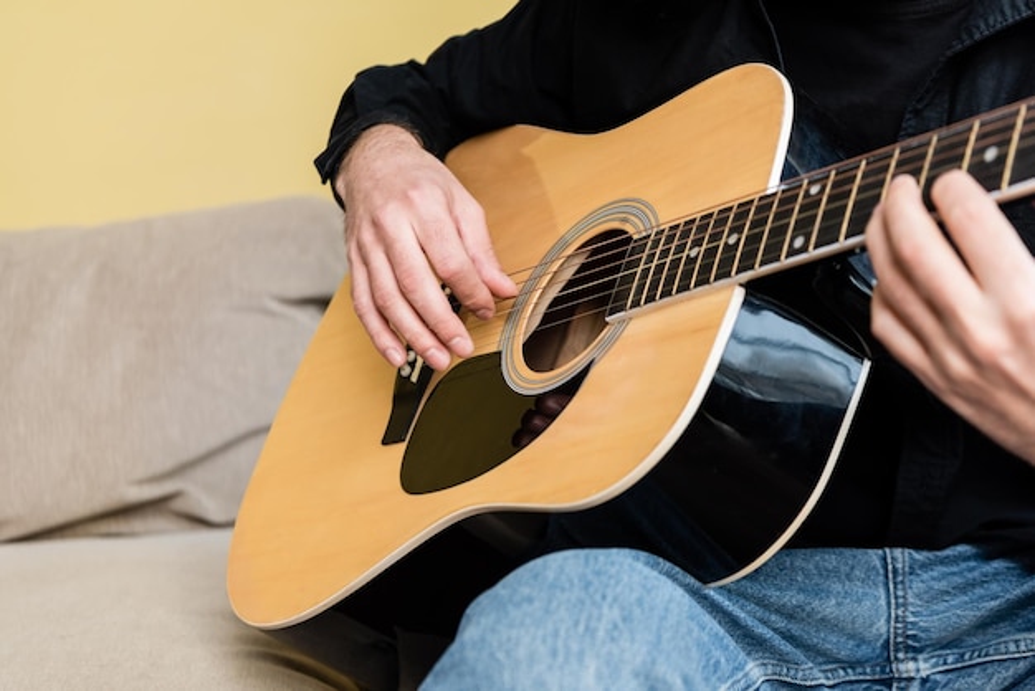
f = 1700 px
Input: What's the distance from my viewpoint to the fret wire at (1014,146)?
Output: 893 mm
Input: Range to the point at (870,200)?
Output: 950 mm
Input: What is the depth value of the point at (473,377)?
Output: 1178 mm
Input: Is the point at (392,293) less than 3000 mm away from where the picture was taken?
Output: yes
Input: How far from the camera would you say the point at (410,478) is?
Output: 1163 mm
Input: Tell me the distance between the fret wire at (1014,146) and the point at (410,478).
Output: 471 mm
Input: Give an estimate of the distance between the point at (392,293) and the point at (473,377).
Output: 101 mm
